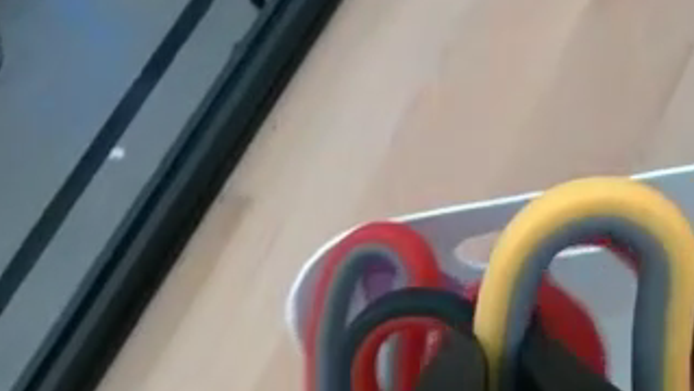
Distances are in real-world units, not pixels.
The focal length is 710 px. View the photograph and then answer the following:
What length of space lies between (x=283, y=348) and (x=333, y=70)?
128 mm

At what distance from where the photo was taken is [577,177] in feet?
0.828

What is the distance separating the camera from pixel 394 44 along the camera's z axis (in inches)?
12.44

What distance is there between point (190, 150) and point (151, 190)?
2.3 centimetres

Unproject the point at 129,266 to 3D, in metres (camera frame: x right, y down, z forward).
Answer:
(-0.088, 0.029, 0.298)

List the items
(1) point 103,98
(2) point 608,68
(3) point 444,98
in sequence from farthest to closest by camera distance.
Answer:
(1) point 103,98 > (3) point 444,98 > (2) point 608,68

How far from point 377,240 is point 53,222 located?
1614 mm

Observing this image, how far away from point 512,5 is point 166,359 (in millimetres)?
206

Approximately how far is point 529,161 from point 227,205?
0.432ft

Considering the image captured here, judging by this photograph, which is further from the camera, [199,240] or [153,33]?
[153,33]

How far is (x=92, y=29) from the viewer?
6.200ft

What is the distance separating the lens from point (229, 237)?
30.5cm

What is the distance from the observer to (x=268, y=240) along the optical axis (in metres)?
0.296

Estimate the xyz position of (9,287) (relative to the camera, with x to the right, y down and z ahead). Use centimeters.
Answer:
(-72.7, 20.3, 160.5)

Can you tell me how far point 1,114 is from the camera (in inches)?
74.40

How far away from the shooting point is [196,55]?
1.688 meters

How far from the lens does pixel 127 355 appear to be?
0.299 meters

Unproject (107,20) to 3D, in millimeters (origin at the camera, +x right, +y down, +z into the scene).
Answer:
(-597, -440, 1879)

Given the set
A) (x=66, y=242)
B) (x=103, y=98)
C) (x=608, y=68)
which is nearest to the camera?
(x=608, y=68)

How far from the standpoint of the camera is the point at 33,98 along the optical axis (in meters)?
1.862

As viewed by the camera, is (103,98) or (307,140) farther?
(103,98)

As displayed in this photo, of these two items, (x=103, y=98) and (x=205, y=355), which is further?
(x=103, y=98)

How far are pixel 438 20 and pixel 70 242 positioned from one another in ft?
4.696
